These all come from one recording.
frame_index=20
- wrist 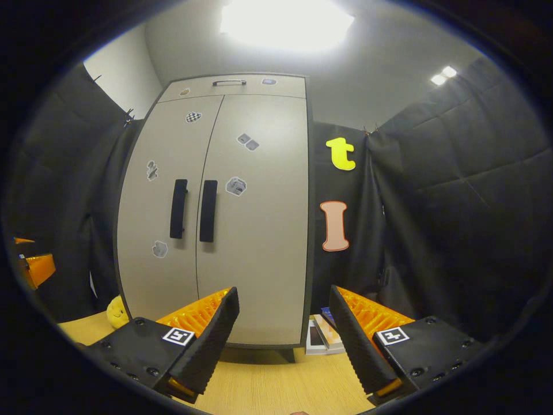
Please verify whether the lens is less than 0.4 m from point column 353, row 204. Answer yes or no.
no
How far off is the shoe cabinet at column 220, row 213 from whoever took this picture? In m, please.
Approximately 0.382 m.
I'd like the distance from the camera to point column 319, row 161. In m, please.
It's about 0.928 m away.
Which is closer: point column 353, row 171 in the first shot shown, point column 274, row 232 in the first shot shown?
Point column 274, row 232 in the first shot shown is in front.
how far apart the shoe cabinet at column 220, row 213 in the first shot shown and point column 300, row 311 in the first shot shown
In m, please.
0.307 m
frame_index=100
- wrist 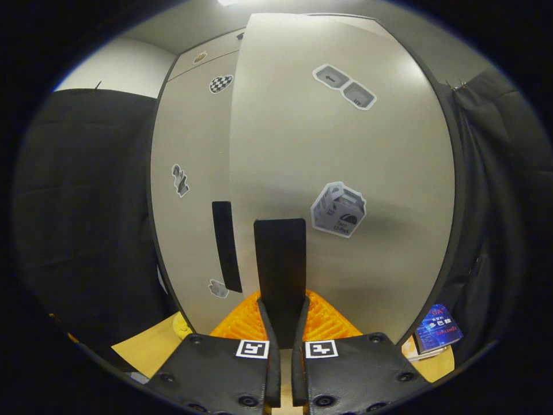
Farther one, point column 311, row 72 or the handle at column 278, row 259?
Point column 311, row 72 is more distant.
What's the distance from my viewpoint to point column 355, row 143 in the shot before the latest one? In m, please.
About 0.948 m from the camera.
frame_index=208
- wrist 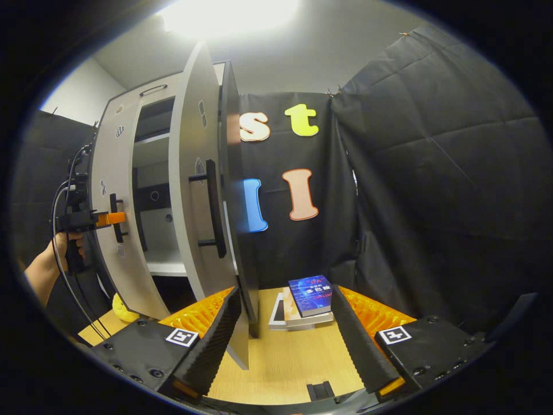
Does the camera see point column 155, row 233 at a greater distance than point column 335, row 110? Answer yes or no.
no
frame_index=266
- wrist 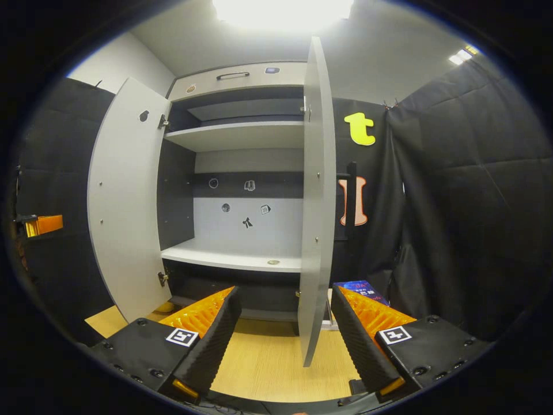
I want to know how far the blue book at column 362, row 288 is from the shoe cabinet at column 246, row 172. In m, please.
Roughly 0.623 m.
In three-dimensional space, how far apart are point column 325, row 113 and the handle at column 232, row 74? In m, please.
Just about 0.453 m.
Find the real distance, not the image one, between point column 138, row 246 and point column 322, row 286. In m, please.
Close to 0.509 m.
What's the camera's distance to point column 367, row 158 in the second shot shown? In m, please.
Somewhere near 0.146 m.
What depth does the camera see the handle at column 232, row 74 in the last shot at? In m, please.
Approximately 0.415 m.
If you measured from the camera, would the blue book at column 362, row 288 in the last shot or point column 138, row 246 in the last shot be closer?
Point column 138, row 246 in the last shot is closer to the camera.
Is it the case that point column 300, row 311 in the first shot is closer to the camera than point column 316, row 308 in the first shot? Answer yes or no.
yes
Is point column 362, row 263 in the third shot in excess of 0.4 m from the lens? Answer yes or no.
yes
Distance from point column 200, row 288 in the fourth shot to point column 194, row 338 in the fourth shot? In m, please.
About 0.568 m.
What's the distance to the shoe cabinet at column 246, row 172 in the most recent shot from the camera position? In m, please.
Roughly 0.639 m from the viewpoint.
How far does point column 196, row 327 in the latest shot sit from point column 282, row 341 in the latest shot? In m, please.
0.519 m
